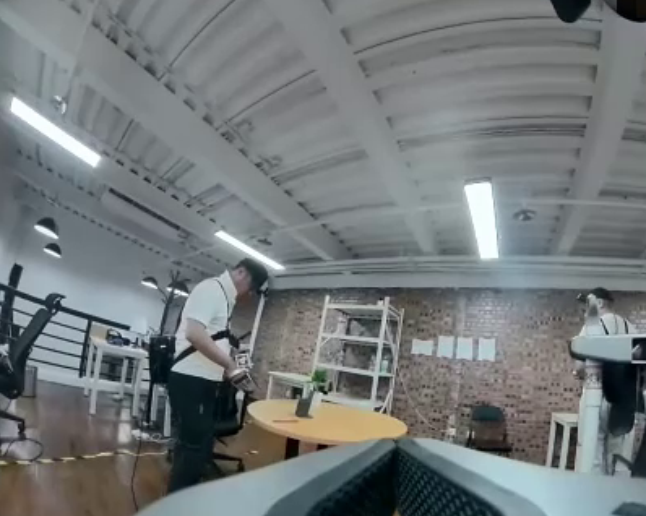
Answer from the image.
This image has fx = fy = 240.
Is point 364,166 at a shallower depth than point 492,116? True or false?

False

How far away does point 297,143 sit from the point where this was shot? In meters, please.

Close to 2.78 metres.

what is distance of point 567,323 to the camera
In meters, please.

It's about 2.20 metres away.

